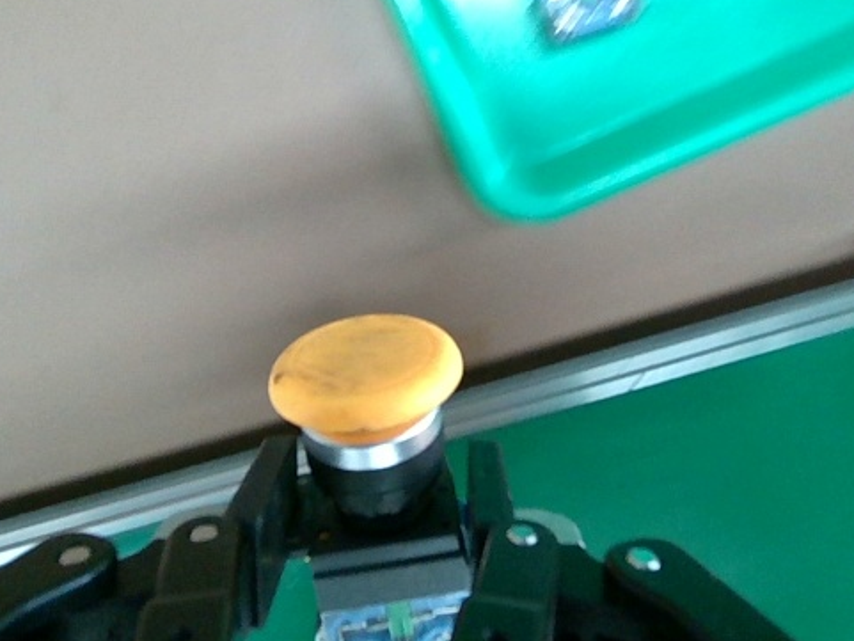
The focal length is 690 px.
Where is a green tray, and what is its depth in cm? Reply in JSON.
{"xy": [774, 15], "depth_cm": 27.6}
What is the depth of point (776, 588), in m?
0.258
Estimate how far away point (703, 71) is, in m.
0.282
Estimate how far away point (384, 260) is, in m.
0.302
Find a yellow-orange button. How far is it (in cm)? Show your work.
Location: (361, 379)
Opposite edges: (271, 396), (462, 364)
Span in the image = sqrt((462 - 271)^2 + (396 - 364)^2) = 194 px
Physical span ≈ 3.8 cm
Distance from the camera = focal length * physical span / span in the image = 690 * 3.8 / 194 = 13.5 cm
